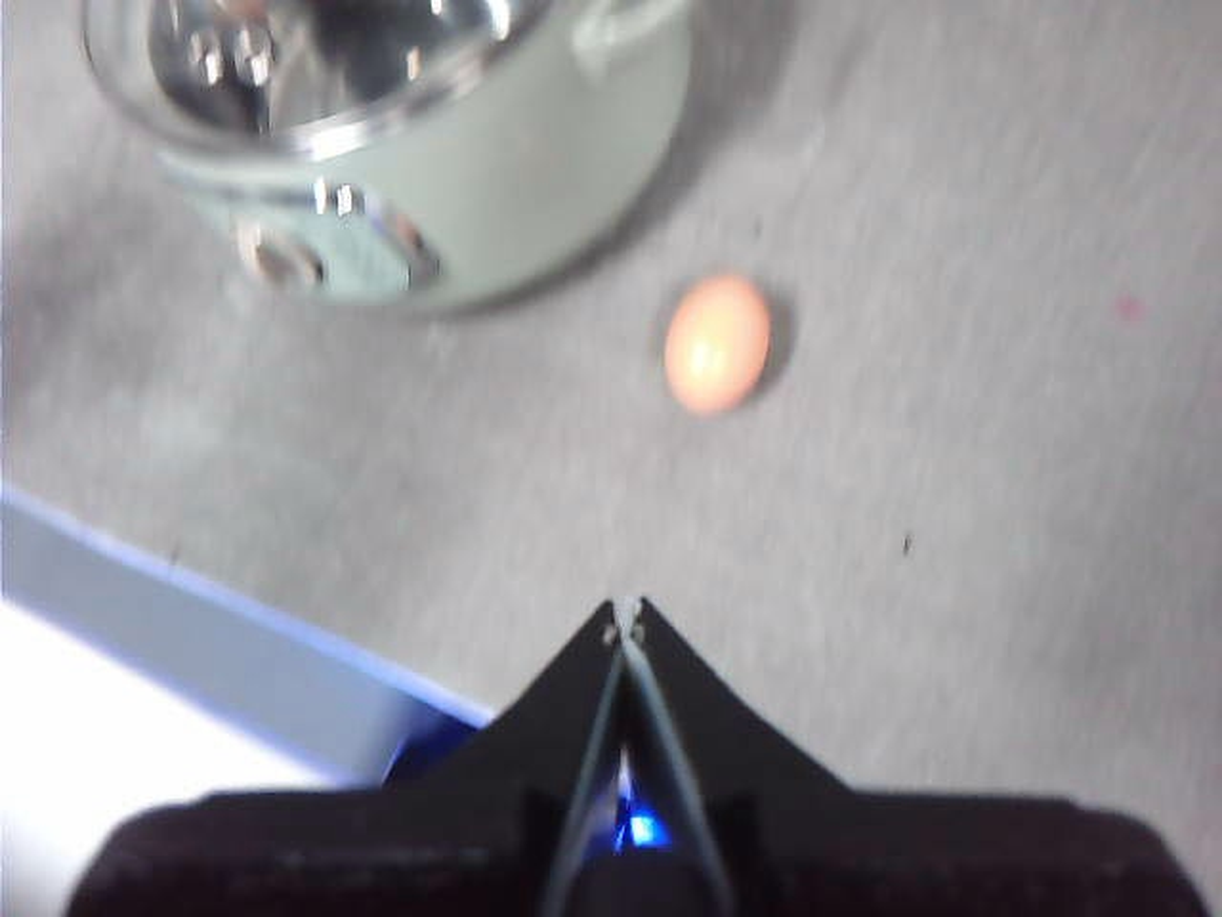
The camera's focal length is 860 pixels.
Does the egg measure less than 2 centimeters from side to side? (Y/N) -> N
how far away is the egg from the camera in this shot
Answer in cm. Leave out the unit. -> 35
